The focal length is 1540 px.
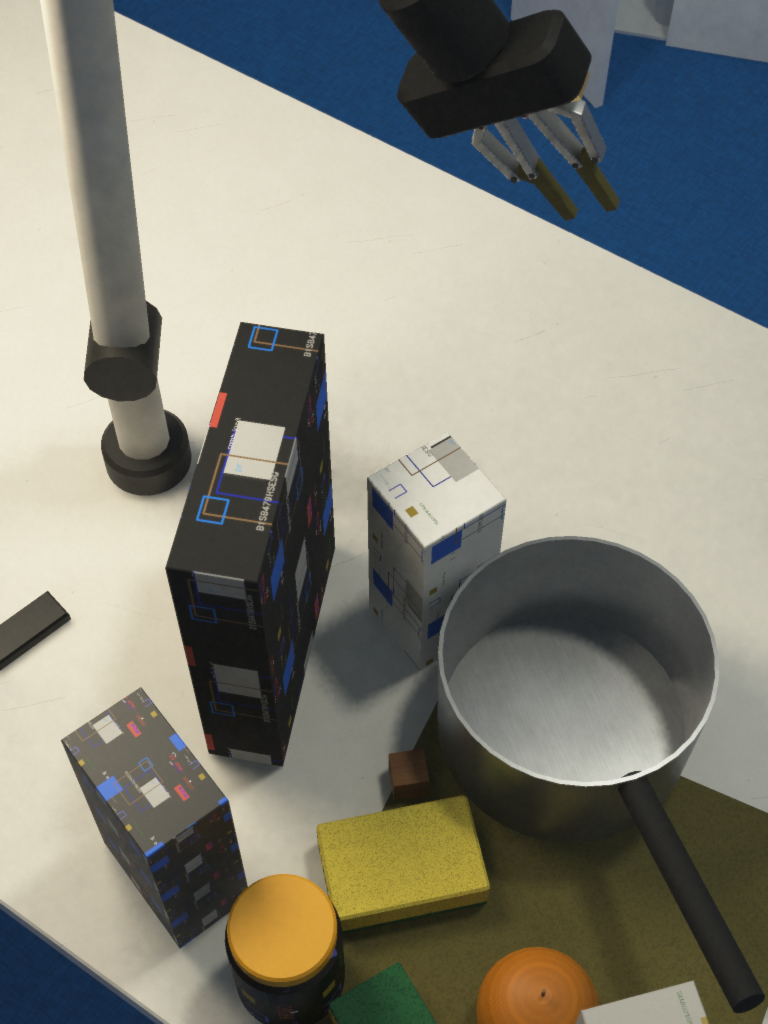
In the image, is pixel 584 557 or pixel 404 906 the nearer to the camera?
pixel 404 906

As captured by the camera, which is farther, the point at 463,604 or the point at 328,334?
the point at 328,334

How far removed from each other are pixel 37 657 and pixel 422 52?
0.571m

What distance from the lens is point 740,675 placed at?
1220mm

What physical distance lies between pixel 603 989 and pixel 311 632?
0.348 m

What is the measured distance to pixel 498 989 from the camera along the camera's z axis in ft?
3.343

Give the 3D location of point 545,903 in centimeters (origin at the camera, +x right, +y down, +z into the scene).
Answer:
(11.7, 28.4, 111.9)

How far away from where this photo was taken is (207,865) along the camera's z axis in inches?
40.24

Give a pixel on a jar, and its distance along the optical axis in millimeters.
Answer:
(285, 950), 986 millimeters

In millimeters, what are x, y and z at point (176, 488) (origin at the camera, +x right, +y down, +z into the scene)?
(-177, -20, 1316)

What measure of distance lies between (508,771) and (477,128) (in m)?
0.437

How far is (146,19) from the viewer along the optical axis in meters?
2.659

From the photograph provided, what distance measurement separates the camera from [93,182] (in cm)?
101.9

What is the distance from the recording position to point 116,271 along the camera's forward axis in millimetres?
1094

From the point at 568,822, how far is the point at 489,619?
0.595 feet

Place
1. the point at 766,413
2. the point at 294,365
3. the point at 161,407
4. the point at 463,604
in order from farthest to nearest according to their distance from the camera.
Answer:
the point at 766,413 > the point at 161,407 > the point at 463,604 > the point at 294,365

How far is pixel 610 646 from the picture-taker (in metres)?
1.228

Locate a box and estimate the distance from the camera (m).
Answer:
(159,815), 0.961 m

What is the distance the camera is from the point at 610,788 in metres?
1.052
